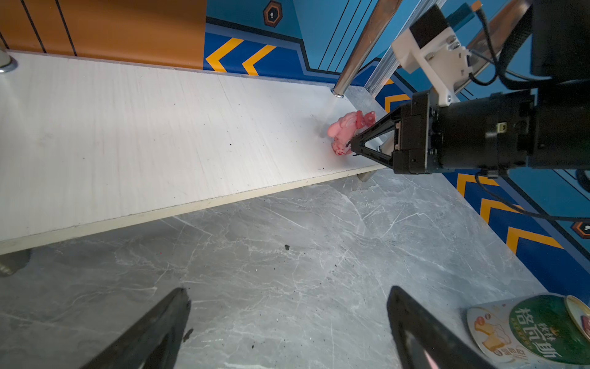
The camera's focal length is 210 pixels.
depth to the point at (284, 225): 28.9 cm
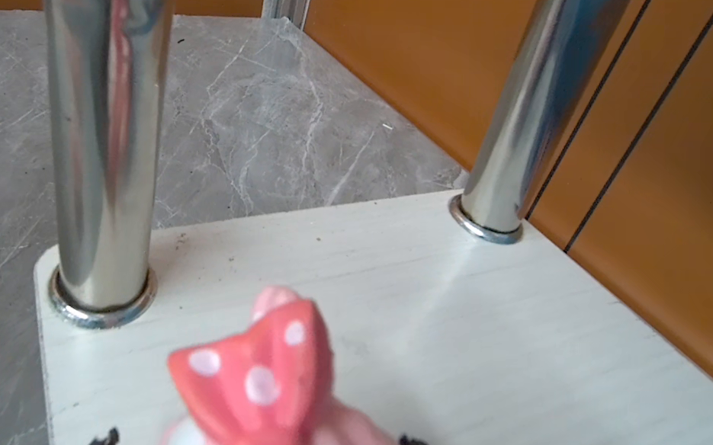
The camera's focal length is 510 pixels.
depth to the point at (404, 230): 21.4 cm
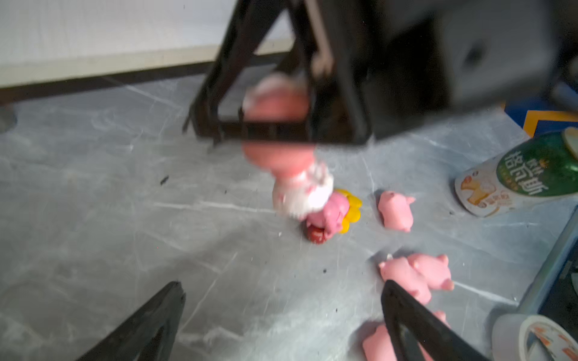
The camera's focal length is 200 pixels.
depth to the point at (129, 331): 6.6 cm
